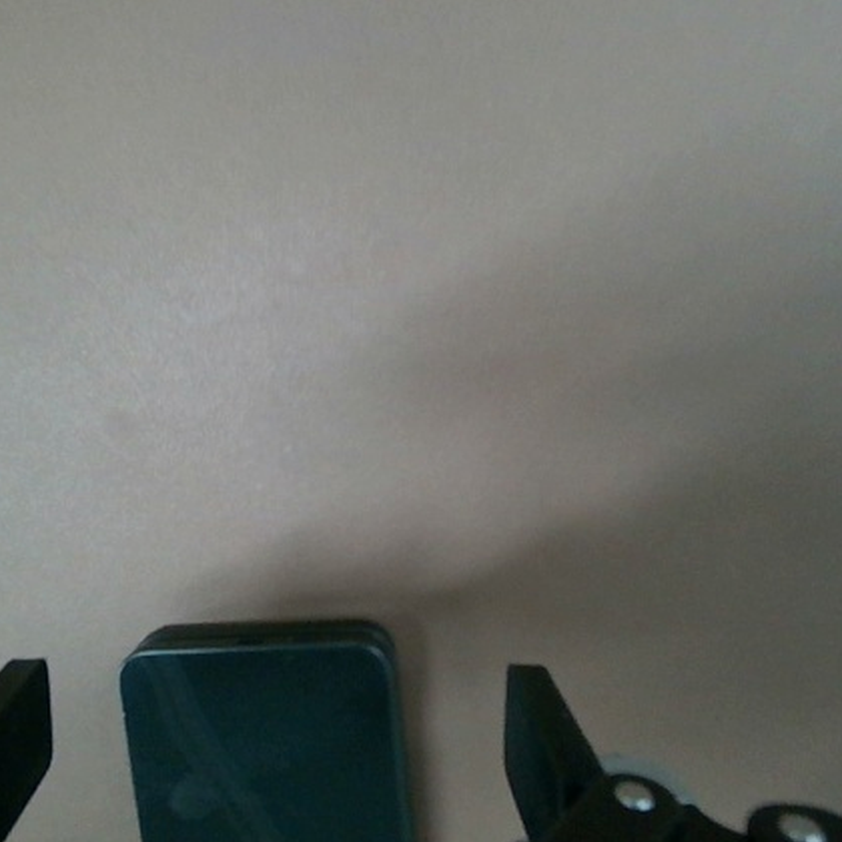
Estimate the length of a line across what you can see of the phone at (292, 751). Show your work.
True size ~ 7.4 cm
Opposite edges: (131, 757), (403, 748)
Size in pixels = sqrt((403 - 131)**2 + (757 - 748)**2) = 272 px
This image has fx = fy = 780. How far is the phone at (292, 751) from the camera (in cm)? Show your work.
Depth = focal length * true size / size in pixels = 780 * 7.4 / 272 = 21.2 cm
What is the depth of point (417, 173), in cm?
19.9
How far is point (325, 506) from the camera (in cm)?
21.0
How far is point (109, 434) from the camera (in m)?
0.217
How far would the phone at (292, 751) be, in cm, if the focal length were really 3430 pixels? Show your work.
Depth = focal length * true size / size in pixels = 3430 * 7.4 / 272 = 93.3 cm
